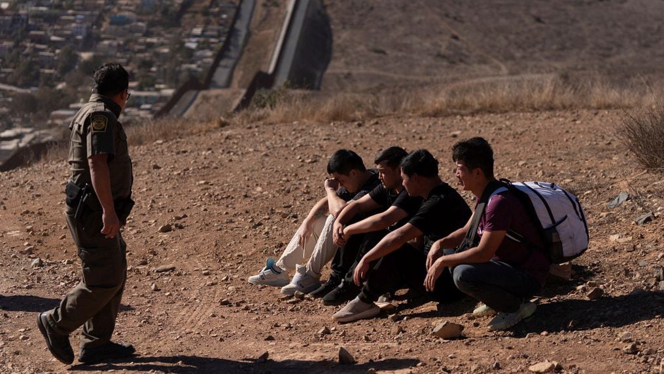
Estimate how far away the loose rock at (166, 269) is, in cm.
693.4
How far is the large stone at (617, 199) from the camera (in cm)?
694.9
